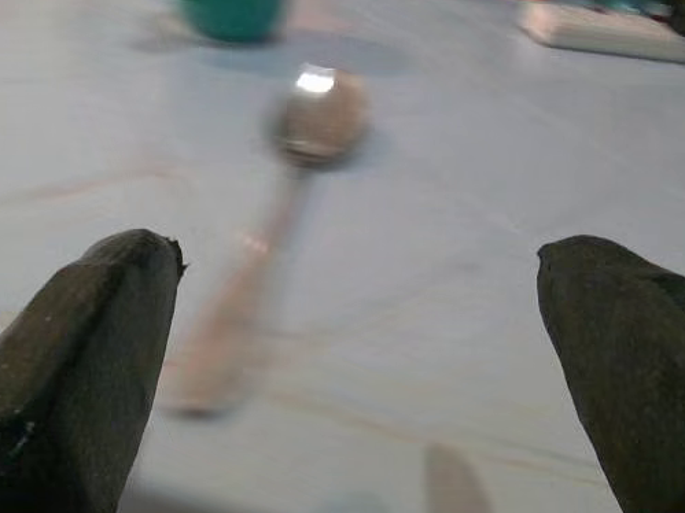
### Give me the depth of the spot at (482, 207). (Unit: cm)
25.1 centimetres.

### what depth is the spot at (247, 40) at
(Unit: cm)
36.4 centimetres.

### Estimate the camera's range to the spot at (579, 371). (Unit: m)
0.088 metres.

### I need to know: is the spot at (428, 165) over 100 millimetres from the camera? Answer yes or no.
Yes.

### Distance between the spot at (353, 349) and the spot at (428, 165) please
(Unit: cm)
13.5 centimetres.

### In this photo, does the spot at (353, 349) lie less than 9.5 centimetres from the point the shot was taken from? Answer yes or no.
No.

